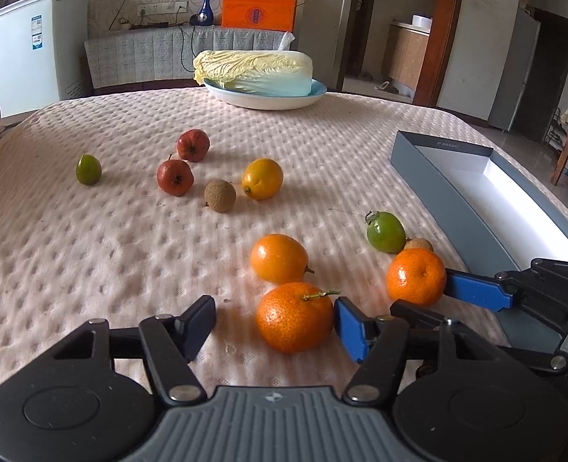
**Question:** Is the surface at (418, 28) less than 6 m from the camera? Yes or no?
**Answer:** yes

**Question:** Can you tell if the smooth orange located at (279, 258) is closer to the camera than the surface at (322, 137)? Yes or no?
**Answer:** yes

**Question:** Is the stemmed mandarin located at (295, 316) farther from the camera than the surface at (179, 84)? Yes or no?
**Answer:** no

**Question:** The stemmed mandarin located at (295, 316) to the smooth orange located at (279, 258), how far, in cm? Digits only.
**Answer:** 4.3

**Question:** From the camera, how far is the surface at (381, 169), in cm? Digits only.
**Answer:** 32.6

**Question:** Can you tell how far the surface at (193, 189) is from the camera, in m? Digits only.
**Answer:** 0.254

